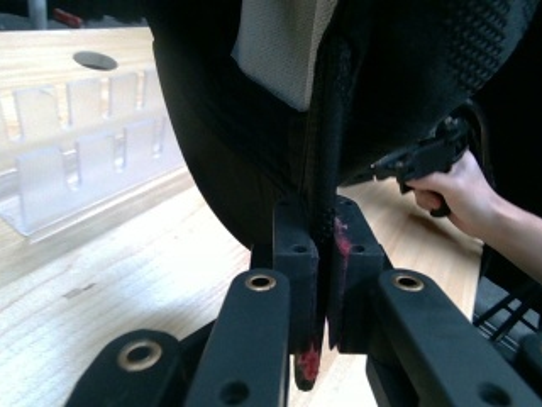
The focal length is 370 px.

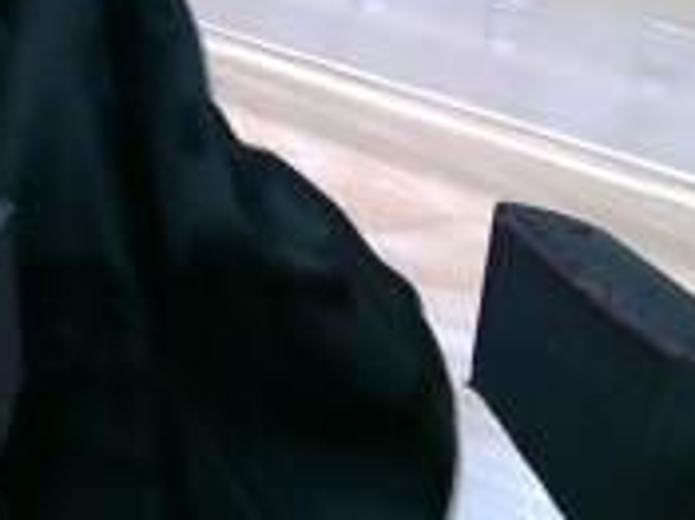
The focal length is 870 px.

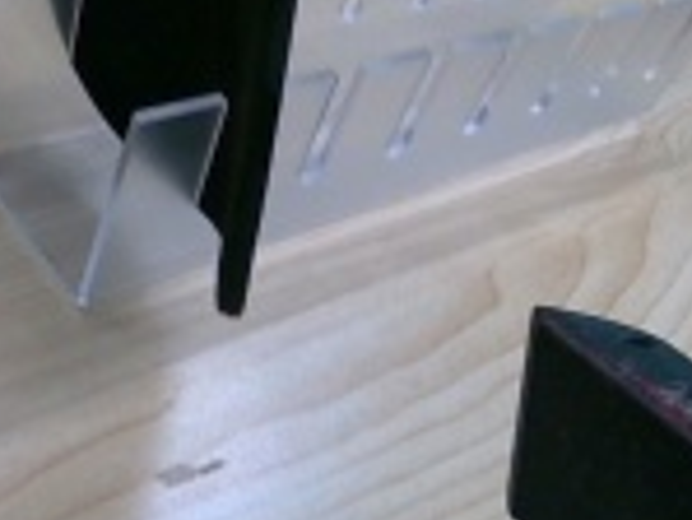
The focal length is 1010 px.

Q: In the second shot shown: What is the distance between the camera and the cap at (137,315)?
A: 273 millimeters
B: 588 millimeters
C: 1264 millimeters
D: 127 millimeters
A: D
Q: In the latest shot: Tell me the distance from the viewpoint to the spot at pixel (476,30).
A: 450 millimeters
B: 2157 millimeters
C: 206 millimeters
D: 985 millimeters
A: A
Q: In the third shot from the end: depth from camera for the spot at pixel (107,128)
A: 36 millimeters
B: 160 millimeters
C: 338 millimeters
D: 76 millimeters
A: C
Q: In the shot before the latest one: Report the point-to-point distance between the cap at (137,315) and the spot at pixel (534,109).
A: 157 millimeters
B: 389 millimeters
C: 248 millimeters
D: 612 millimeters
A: A
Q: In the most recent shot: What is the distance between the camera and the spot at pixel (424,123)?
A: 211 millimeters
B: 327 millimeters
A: B
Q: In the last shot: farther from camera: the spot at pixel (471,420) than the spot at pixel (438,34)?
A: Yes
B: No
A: B
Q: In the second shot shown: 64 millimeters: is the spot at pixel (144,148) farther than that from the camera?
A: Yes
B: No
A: A
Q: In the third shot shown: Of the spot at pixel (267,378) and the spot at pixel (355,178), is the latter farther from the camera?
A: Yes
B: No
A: A
